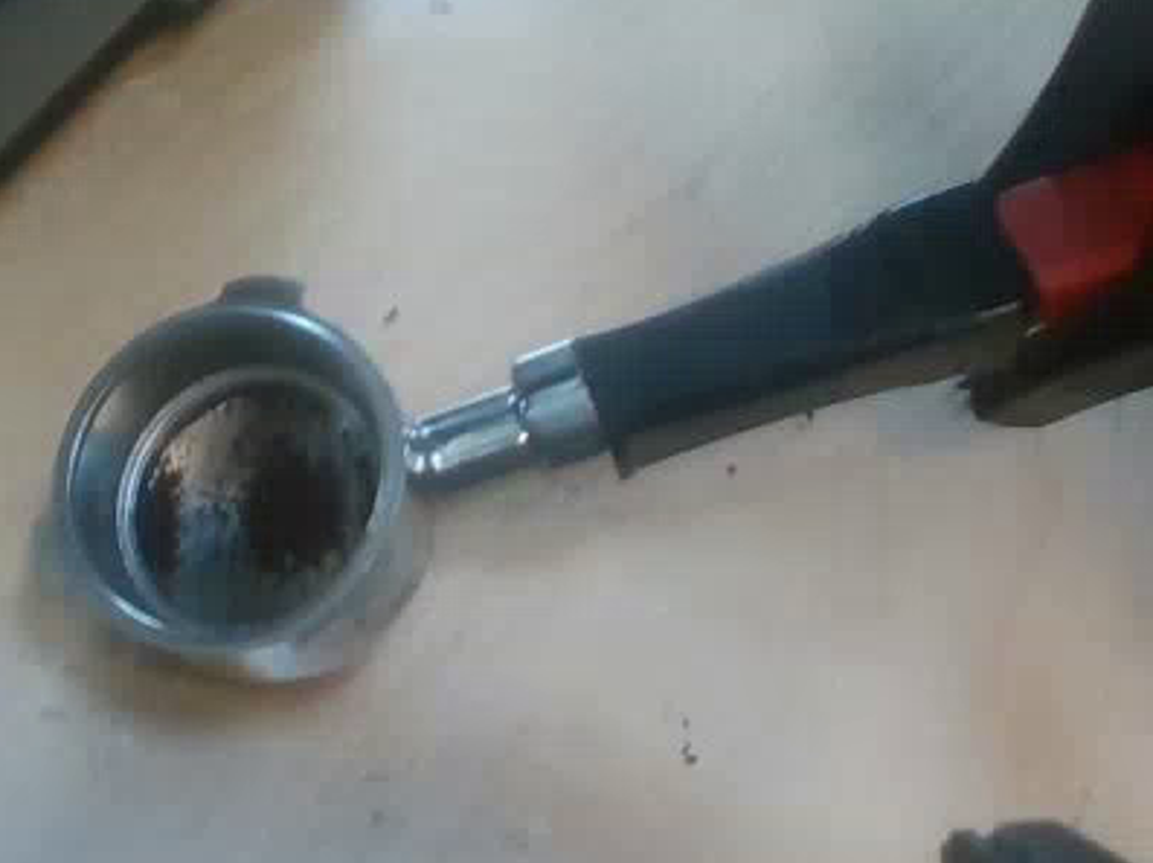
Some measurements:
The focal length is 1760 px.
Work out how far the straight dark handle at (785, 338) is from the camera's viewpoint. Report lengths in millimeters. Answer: It's 287 mm away.
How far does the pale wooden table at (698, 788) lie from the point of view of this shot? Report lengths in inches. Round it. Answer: About 12 in.
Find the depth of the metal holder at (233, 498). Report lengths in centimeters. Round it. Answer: 32 cm.
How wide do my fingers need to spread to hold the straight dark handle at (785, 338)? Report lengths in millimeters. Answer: My estimate is 24 mm.
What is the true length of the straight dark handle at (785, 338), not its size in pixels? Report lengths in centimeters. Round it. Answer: around 7 cm
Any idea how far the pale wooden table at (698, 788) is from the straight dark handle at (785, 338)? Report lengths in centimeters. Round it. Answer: About 8 cm, straight-line.
